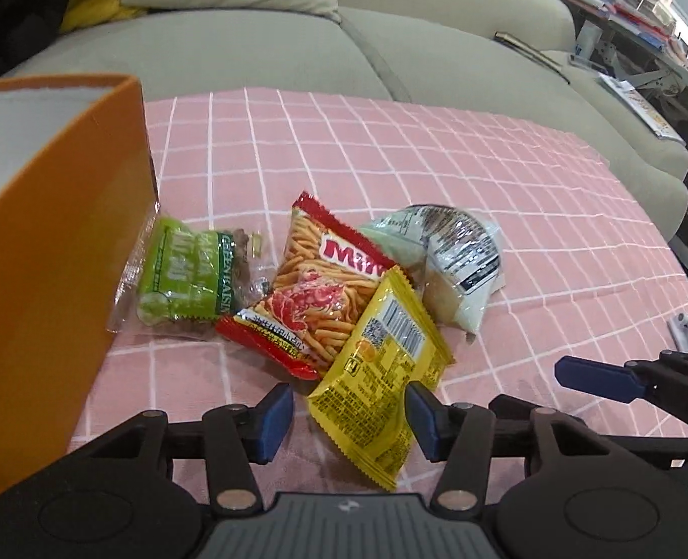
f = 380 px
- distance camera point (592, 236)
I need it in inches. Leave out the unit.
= 13.4
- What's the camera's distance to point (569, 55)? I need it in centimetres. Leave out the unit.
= 97.3
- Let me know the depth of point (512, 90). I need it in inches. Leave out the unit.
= 23.6
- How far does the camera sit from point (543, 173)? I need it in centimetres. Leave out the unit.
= 39.7
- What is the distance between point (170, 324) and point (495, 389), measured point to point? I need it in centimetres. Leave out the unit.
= 19.0
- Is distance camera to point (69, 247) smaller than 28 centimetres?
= Yes
